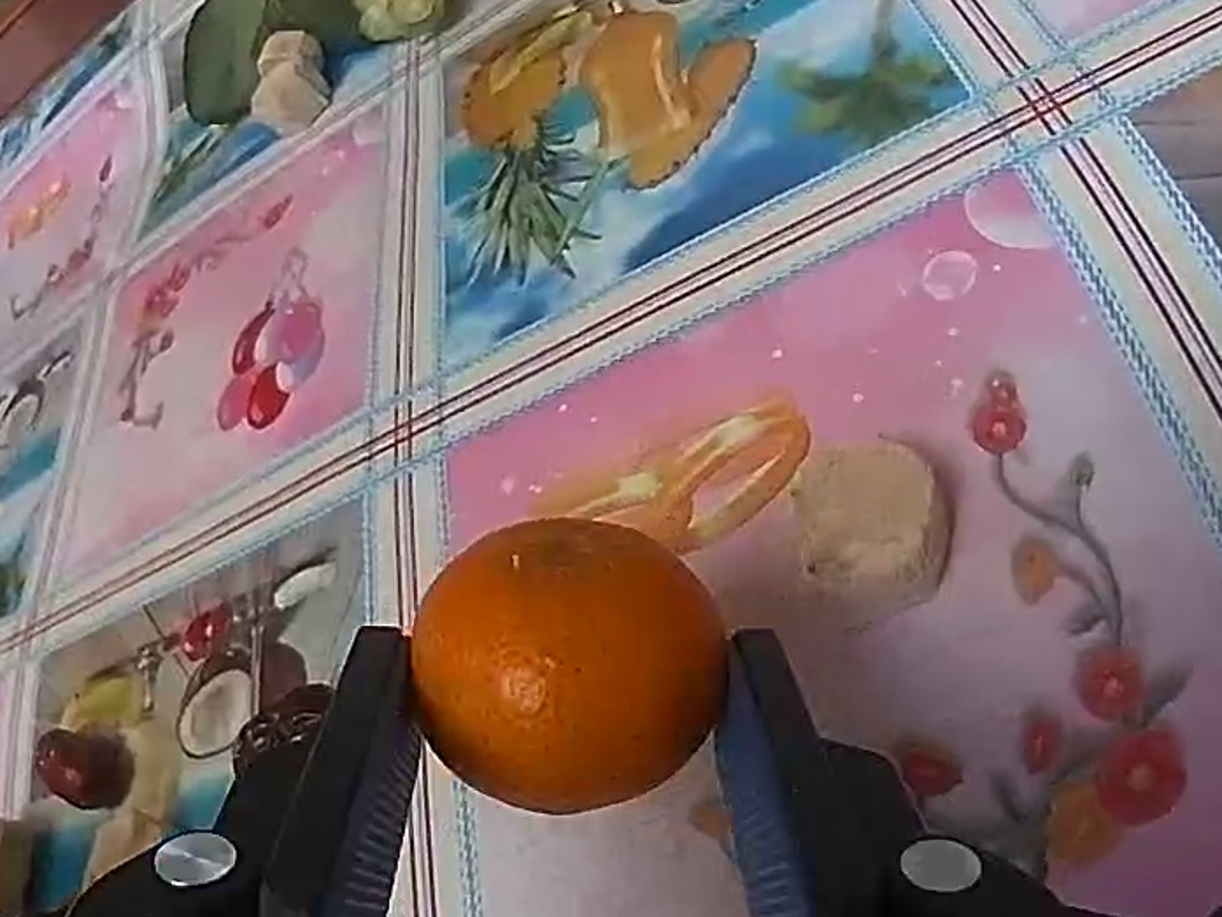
Prompt: Shove the orange located at (x=567, y=668) away from the pale chunk located at (x=872, y=516): does it go right or left in this picture?
Response: Left

Prompt: Suppose the robot spins its wrist half a turn around the camera's viewing axis. Would the orange located at (x=567, y=668) then appear right or left of the pale chunk located at (x=872, y=516)?
Response: Right

Prompt: If a portrait-mode effect kept the foreground crisp and blurred the background, which of the orange located at (x=567, y=668) or the pale chunk located at (x=872, y=516) would end up sharper?
Response: The orange

